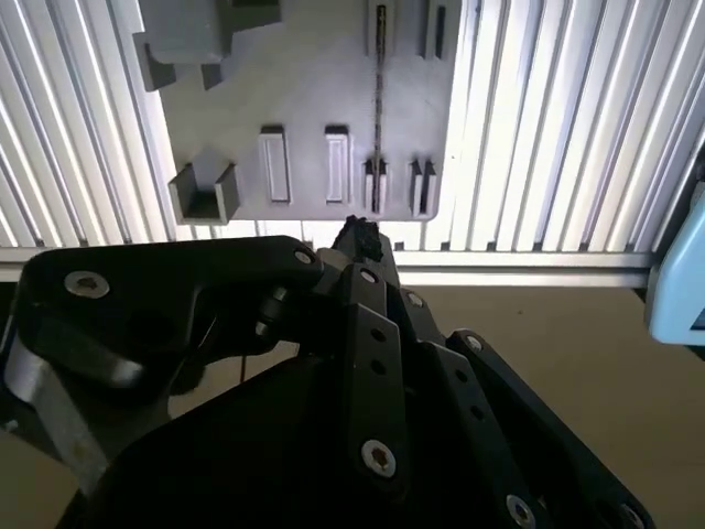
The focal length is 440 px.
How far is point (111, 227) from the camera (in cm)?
37.2
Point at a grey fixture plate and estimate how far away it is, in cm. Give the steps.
Position in the image: (297, 74)
Endpoints: (164, 110), (448, 110)
Size in the image = 448 - 164 = 284 px
Real size: about 20.4 cm
Depth = focal length * real size / size in the image = 440 * 20.4 / 284 = 31.6 cm
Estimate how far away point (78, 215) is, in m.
0.367
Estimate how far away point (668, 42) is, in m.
0.288
